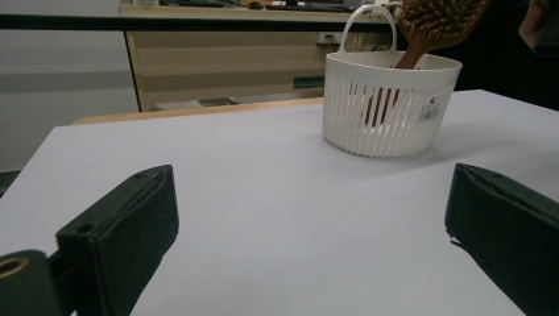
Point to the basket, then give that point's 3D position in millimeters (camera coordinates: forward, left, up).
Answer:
[388, 112], at (297, -113, 48)

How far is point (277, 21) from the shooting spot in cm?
111.5

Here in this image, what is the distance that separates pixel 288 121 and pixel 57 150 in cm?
28.5

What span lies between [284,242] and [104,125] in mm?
314

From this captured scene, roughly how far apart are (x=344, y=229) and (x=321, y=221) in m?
0.019

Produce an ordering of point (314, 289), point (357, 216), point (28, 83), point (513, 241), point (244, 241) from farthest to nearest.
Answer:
1. point (28, 83)
2. point (357, 216)
3. point (244, 241)
4. point (314, 289)
5. point (513, 241)

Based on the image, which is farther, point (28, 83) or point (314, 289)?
point (28, 83)

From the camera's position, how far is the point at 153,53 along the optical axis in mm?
1272

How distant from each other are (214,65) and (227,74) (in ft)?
0.267

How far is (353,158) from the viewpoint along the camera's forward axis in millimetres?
326

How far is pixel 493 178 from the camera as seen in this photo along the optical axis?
0.075 meters

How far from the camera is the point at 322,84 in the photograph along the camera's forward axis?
5.569ft

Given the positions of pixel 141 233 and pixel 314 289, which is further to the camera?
pixel 314 289

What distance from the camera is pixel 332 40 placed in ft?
5.051

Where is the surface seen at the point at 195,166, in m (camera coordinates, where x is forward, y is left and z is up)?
(0.298, 0.088, -0.009)

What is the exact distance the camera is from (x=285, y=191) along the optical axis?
0.867ft

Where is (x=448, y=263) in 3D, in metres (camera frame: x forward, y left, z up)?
(0.195, -0.116, -0.073)

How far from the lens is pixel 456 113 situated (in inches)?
18.99
